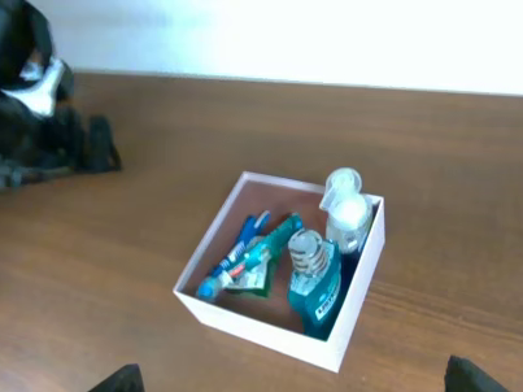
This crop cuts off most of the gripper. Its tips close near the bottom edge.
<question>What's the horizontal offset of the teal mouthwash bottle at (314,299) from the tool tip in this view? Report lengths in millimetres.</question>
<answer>right 34 millimetres</answer>
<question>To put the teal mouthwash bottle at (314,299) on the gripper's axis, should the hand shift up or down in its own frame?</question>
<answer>down</answer>
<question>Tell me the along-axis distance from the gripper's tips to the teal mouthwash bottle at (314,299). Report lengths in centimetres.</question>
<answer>~27.7 centimetres</answer>
